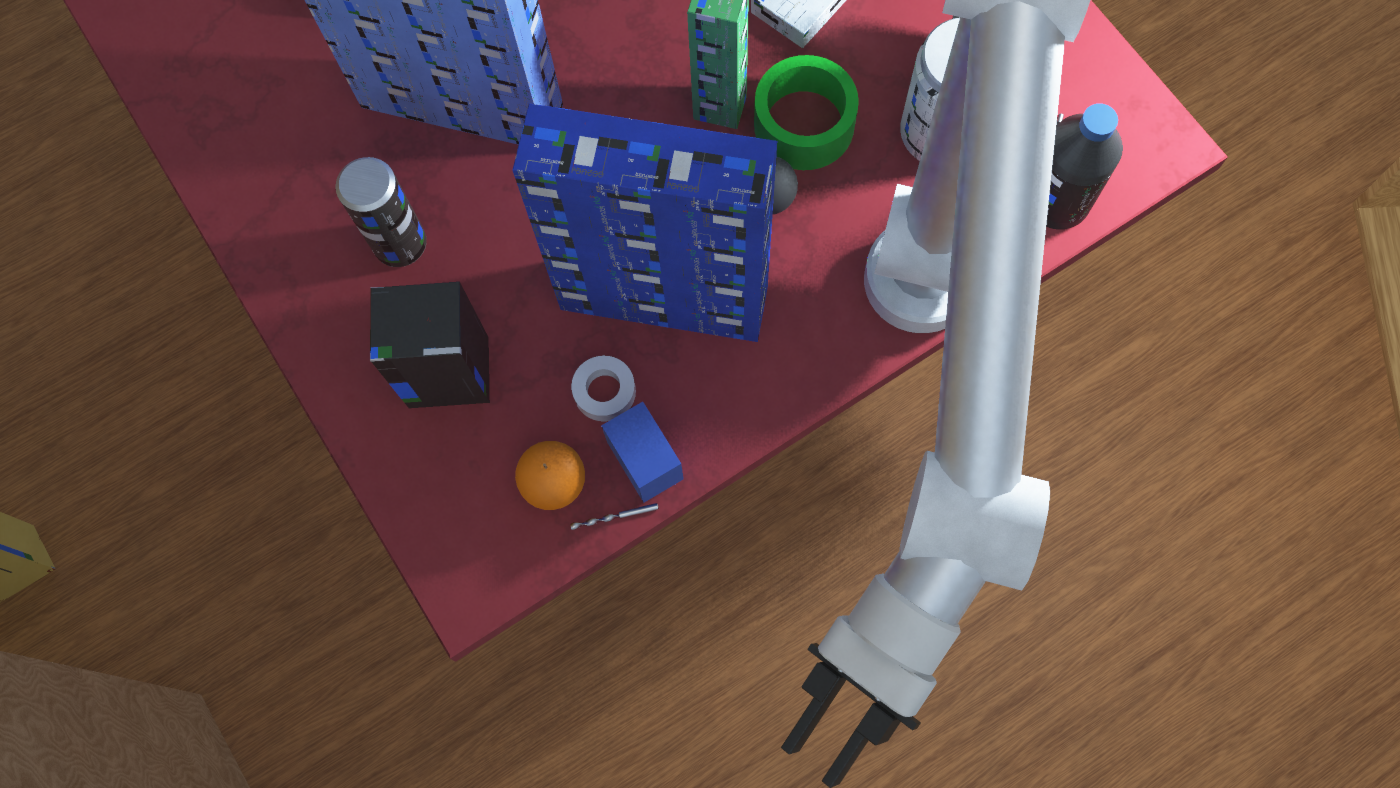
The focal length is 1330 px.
Prompt: the roll of tape at (595, 371) how wide
[metres]
Response: 0.06 m.

Prompt: Would a ruler show the can as wider than 0.11 m? True or false?
Response: False.

Prompt: Estimate the real-world distance between the can at (381, 211) and the roll of tape at (595, 371). [metres]
Response: 0.24 m.

